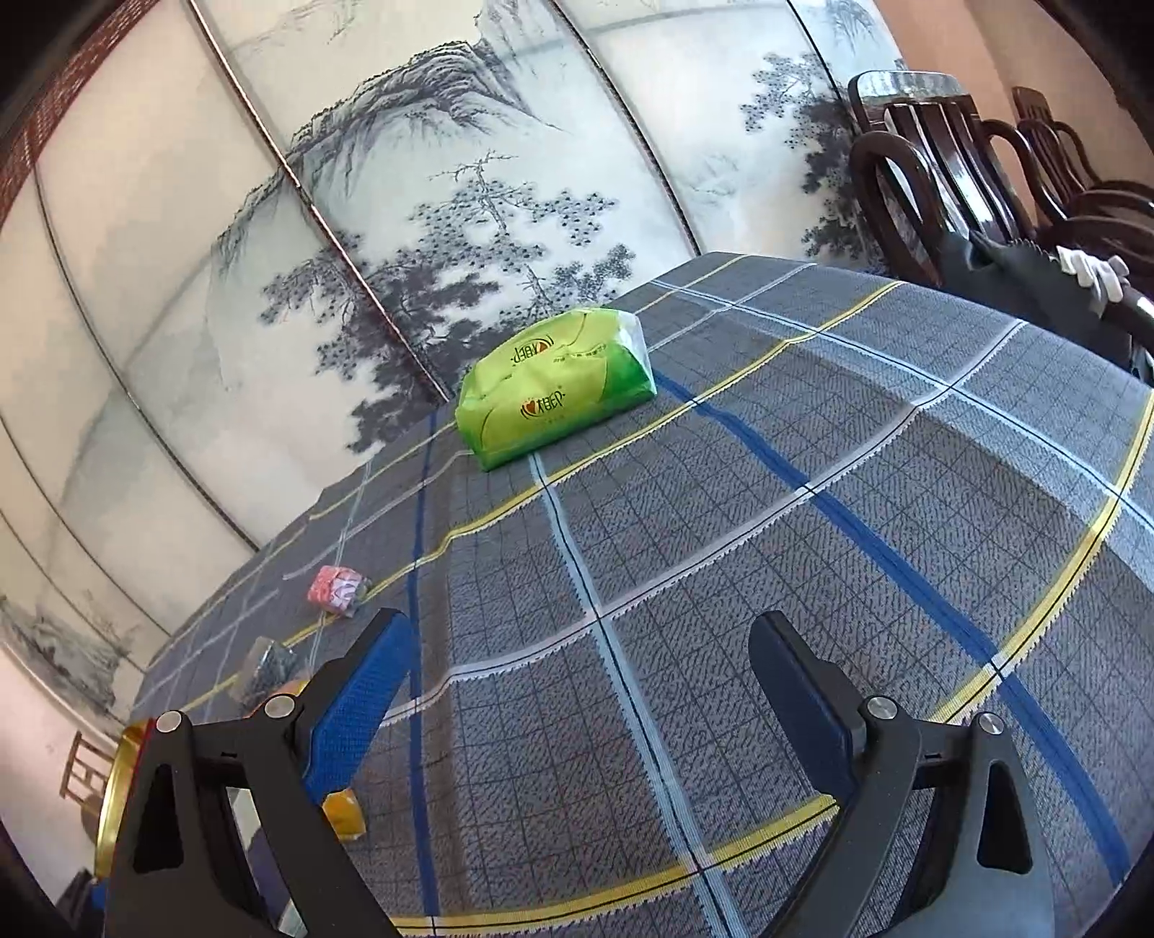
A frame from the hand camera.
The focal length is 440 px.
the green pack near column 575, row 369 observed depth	28.0 centimeters.
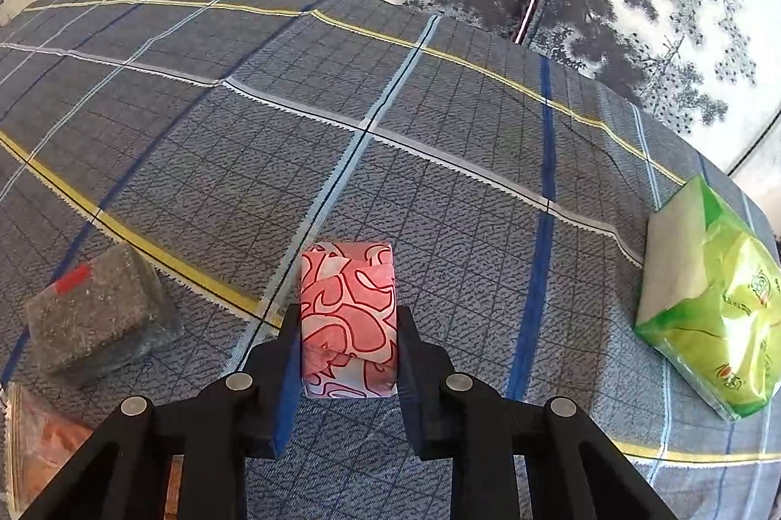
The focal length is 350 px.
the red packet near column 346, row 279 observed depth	11.2 centimeters.
